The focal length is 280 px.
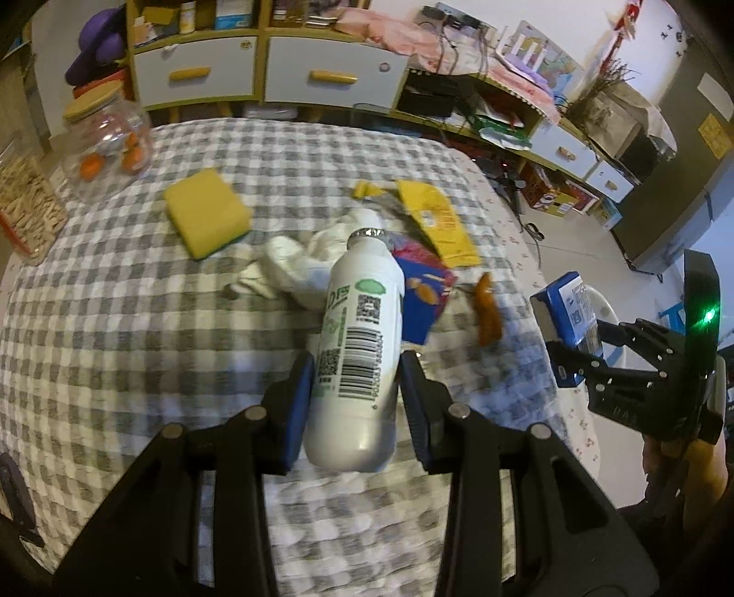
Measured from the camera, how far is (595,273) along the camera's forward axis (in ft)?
3.037

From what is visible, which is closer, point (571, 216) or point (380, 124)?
point (380, 124)

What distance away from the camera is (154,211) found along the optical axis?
9.24 inches

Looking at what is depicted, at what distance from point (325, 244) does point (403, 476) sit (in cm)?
19.1

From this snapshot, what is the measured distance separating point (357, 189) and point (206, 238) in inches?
6.68

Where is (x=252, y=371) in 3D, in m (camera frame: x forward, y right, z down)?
(0.190, -0.075, 0.060)

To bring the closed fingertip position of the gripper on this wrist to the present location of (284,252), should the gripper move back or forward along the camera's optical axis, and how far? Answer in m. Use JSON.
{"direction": "forward", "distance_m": 0.068}

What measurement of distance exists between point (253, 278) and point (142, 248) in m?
0.124

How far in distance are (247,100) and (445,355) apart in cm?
78.8

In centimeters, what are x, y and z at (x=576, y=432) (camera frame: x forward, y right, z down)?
(22.0, 25.7, 16.7)

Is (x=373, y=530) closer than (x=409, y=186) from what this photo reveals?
Yes

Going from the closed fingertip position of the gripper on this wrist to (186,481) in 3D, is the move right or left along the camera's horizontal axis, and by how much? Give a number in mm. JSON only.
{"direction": "left", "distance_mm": 42}

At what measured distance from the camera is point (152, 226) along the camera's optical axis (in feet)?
0.739

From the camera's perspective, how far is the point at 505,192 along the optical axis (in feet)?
3.167

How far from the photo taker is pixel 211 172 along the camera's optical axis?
0.770 ft

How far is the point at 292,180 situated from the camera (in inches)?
11.75

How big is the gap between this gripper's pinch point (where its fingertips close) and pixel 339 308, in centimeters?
3.4

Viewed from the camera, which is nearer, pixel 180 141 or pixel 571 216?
pixel 180 141

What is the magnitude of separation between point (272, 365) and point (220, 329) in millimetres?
49

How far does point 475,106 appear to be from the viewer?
768mm

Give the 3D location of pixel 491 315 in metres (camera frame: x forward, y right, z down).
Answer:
(0.247, 0.130, 0.026)

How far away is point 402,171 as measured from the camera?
13.80 inches

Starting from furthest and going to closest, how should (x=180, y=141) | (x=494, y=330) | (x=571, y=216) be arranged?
(x=571, y=216) > (x=180, y=141) > (x=494, y=330)

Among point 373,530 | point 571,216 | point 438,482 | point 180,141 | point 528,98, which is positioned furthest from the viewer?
point 571,216

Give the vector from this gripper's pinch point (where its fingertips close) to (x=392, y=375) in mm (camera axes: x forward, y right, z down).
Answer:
(-29, 14, -2)

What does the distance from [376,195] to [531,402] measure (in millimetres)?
273

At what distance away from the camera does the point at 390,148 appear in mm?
375
